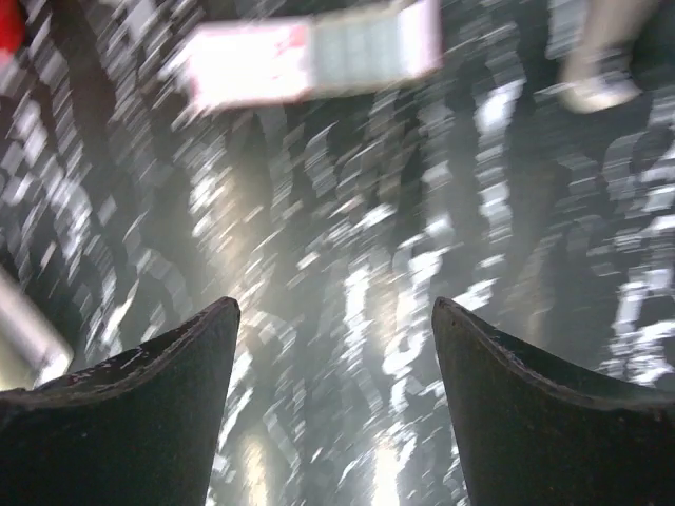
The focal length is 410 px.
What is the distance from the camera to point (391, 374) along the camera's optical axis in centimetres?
31.0

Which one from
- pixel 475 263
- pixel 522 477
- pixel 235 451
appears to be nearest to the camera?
pixel 522 477

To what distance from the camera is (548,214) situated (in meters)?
0.27

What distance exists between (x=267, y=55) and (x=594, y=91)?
7.47 inches

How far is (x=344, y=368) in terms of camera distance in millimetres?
310

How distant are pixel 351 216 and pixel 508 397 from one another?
0.663 ft

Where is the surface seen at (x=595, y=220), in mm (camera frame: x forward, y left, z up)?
(270, -167, 24)

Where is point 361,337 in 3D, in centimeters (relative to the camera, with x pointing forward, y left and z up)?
(30.3, -1.4, -5.9)

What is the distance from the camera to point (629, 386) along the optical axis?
0.241ft

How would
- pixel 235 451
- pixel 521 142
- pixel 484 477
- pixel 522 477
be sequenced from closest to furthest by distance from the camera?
1. pixel 522 477
2. pixel 484 477
3. pixel 521 142
4. pixel 235 451

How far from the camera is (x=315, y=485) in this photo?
0.34 m

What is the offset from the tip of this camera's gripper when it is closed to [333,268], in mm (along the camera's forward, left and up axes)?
(139, 4, 12)

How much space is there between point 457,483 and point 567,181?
0.25 metres

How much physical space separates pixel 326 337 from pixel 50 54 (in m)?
0.26

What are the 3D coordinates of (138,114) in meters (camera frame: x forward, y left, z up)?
(0.264, 0.131, 0.092)

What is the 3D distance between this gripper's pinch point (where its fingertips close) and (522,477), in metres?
0.08

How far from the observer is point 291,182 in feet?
0.89

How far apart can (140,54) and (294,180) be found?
0.12m

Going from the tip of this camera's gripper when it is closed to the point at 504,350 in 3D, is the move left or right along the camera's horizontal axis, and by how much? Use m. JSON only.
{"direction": "right", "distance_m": 0.039}

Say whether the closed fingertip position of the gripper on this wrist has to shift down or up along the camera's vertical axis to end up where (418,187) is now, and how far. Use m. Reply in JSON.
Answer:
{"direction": "up", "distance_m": 0.065}

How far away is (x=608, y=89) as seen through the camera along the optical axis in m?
0.23

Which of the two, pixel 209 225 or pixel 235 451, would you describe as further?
pixel 235 451

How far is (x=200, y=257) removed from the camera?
0.953ft

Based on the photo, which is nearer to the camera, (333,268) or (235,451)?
(333,268)

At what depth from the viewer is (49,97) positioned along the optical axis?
10.37 inches

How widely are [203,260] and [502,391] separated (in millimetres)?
244

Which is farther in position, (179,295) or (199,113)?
(179,295)
